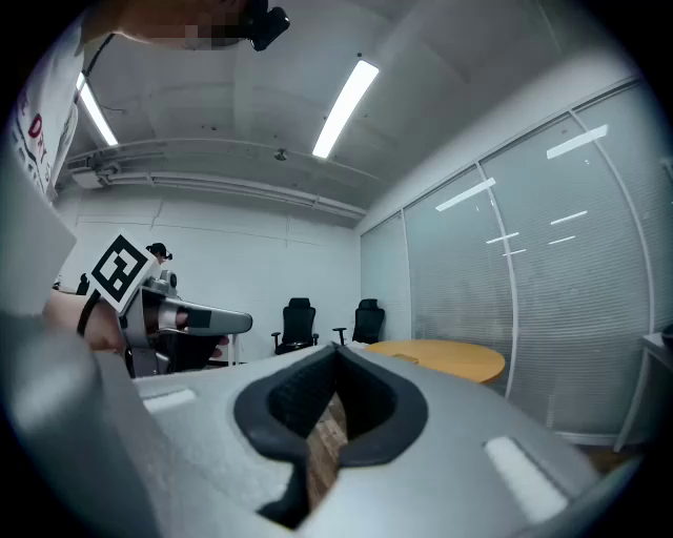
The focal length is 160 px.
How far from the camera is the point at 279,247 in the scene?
8.747ft

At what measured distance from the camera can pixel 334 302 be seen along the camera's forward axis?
2802mm

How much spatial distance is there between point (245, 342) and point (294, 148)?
3.249 meters

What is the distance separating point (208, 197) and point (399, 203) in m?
3.329

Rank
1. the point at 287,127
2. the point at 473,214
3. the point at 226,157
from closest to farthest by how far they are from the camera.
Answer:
the point at 473,214 → the point at 287,127 → the point at 226,157

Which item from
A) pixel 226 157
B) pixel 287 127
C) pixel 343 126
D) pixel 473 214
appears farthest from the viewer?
pixel 226 157

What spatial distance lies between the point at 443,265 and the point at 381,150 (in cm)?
226.2

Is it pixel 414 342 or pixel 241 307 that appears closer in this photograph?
pixel 414 342

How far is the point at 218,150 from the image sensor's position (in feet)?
6.559

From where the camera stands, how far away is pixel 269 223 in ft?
8.834

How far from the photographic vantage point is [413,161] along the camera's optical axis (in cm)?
187.9

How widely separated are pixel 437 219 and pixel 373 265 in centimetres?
126.0

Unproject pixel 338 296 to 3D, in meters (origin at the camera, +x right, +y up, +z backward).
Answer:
(0.016, -0.526, -2.844)

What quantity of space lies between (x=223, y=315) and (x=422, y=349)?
1.356 meters

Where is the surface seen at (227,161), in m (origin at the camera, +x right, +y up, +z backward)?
(-2.019, 1.970, -2.251)

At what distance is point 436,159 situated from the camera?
5.029 ft

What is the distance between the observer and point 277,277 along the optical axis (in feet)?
8.350

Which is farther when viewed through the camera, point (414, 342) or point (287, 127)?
point (287, 127)

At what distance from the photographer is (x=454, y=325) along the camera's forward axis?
1.264 meters

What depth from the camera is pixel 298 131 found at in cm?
197.2

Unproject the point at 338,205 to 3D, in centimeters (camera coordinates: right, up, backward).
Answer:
(1.5, 110.5, -268.8)

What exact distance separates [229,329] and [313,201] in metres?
2.714

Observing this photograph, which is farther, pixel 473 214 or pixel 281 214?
pixel 281 214
